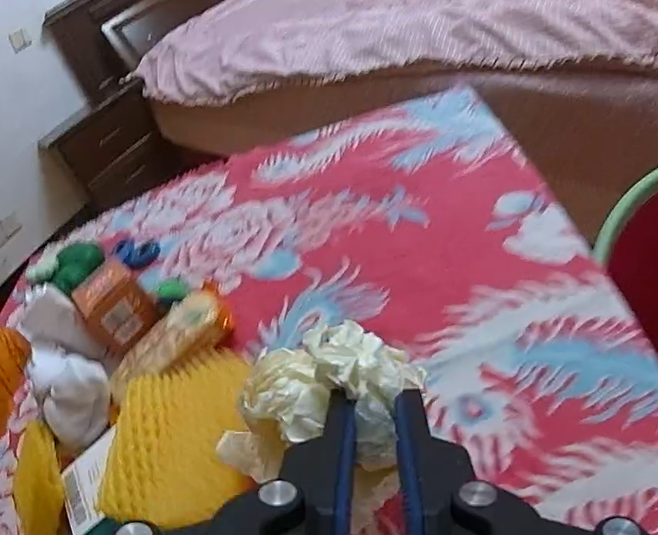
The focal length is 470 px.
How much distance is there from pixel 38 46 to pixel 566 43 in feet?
6.594

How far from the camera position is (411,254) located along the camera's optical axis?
10.85 inches

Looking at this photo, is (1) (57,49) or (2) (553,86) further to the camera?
(1) (57,49)

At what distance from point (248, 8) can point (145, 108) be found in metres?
0.581

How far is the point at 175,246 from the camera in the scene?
395mm

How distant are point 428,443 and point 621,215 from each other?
10.44 inches

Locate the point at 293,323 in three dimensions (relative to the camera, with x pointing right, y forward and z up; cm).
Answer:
(-2.0, 26.8, -3.2)

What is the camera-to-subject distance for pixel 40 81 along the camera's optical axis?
5.454 ft

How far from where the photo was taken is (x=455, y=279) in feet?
0.813

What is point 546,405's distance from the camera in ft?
0.570

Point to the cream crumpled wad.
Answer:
(329, 386)

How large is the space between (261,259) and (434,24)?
0.717 metres

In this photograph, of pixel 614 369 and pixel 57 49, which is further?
pixel 57 49

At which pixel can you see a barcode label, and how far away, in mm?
(86,489), 206 mm

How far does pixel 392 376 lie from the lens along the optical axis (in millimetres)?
119

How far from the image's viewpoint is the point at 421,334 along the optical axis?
0.228m

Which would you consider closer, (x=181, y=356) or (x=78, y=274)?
(x=181, y=356)

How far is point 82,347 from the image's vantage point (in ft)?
0.995

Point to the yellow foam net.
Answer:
[175,443]

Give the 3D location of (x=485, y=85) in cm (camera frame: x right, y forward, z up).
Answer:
(25.3, 70.8, 30.3)
